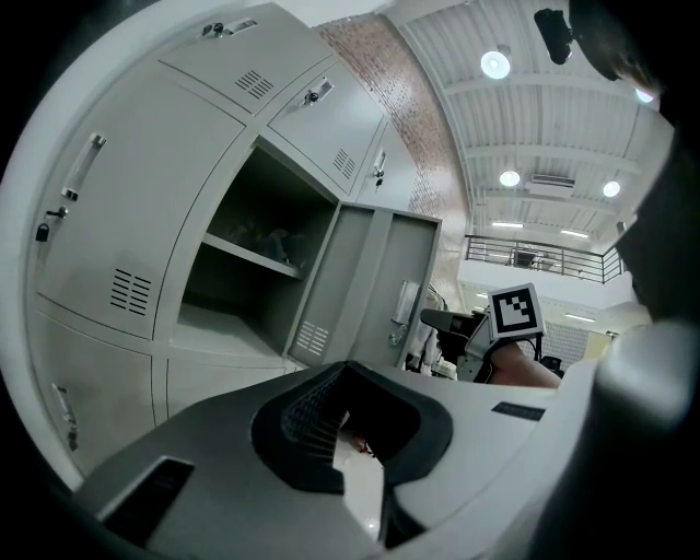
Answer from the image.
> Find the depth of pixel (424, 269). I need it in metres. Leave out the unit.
0.319
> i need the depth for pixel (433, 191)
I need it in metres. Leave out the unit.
2.044
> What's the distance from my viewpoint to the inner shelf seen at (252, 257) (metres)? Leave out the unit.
0.324
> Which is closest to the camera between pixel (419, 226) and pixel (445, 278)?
pixel (419, 226)
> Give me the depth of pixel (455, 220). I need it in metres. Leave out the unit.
3.275
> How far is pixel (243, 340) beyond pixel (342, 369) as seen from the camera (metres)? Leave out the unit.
0.257
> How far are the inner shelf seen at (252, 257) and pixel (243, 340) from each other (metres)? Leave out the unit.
0.207
